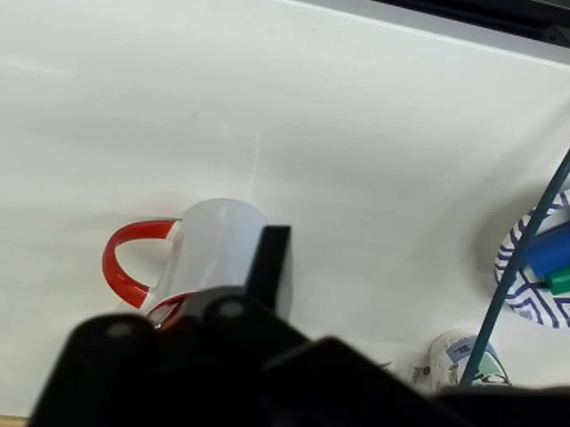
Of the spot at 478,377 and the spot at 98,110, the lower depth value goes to the spot at 98,110.
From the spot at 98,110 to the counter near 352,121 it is 0.18 m.
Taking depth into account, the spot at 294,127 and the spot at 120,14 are 0.14 m apart.
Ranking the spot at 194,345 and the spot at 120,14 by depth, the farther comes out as the spot at 120,14.
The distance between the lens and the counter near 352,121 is 0.44 m.
